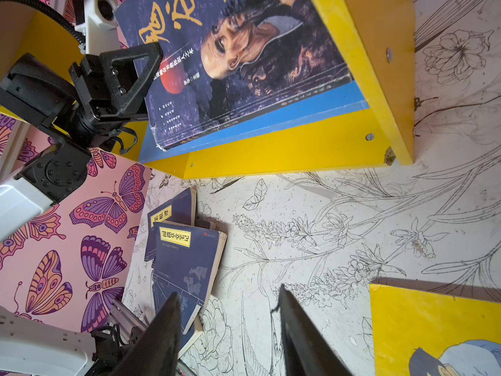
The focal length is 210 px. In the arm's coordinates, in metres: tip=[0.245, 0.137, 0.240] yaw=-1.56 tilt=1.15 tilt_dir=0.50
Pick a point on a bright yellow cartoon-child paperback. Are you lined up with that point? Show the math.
Bright yellow cartoon-child paperback: pixel (437, 334)
Spot straight below the gripper: (372, 298)
Gap right in the image ≈ 0.045 m
Gap up in the image ≈ -0.027 m
Image right, in the arm's axes = (cos(yaw), sin(yaw)) = (cos(-1.56), sin(-1.56)) = (0.011, -1.000)
Image up, in the arm's axes = (-sin(yaw), cos(yaw)) = (1.000, 0.011)
Move = gap right × image right + gap up × image up = 0.045 × (0.011, -1.000) + (-0.027) × (1.000, 0.011) = (-0.027, -0.045) m
Target = tip + move = (0.245, 0.137) + (-0.027, -0.045) = (0.218, 0.092) m
Distance to move = √((-0.027)² + (-0.045)²) = 0.052 m
Lined up (within 0.02 m)? 0.052 ≥ 0.02, so no
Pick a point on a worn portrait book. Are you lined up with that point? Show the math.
Worn portrait book: pixel (251, 55)
Spot straight below the gripper: (372, 298)
Gap right in the image ≈ 0.010 m (measured in the arm's xy plane; from this camera angle, the point appears left of the landing spot)
Gap up in the image ≈ 0.171 m
Image right, in the arm's axes = (cos(yaw), sin(yaw)) = (cos(-1.56), sin(-1.56)) = (0.011, -1.000)
Image up, in the arm's axes = (-sin(yaw), cos(yaw)) = (1.000, 0.011)
Move = gap right × image right + gap up × image up = 0.010 × (0.011, -1.000) + 0.171 × (1.000, 0.011) = (0.171, -0.008) m
Target = tip + move = (0.245, 0.137) + (0.171, -0.008) = (0.416, 0.129) m
Distance to move = √(0.171² + (-0.008)²) = 0.171 m
Lined up (within 0.02 m)? 0.171 ≥ 0.02, so no
